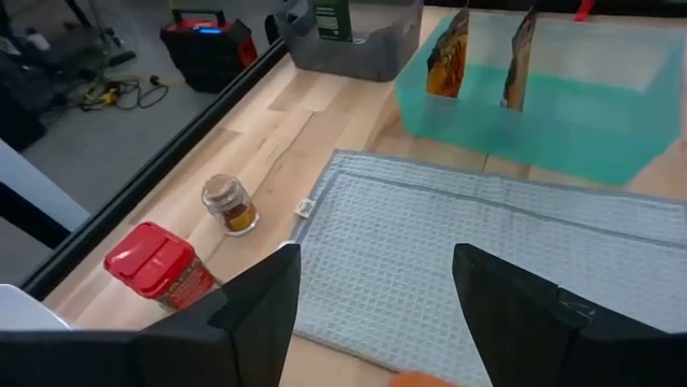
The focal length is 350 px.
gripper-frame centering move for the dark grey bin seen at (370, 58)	right: 2.1 cm and up: 7.1 cm
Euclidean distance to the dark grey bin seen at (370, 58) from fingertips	42.2 cm
